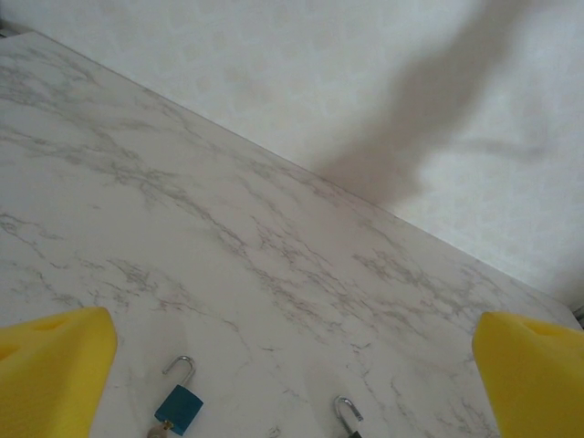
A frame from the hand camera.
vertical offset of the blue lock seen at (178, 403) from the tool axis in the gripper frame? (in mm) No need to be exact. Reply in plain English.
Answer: In the wrist view, the vertical jog that puts the tool tip in line with the blue lock seen at (178, 403) is 169mm down.
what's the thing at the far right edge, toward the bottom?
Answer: It's a yellow gripper finger.
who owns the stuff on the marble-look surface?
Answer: can't tell from the photo
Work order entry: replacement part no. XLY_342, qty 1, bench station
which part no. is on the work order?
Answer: XLY_342
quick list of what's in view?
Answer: two open padlocks, yellow gripper fingers, marbled surface, pale wall
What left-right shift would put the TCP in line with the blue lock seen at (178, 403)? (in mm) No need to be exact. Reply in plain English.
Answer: The off-center distance of the blue lock seen at (178, 403) from the gripper centerline is 83mm left.
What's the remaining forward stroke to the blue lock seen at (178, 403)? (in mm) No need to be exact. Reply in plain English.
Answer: The fingertips would come level with the blue lock seen at (178, 403) after a forward move of 85mm.
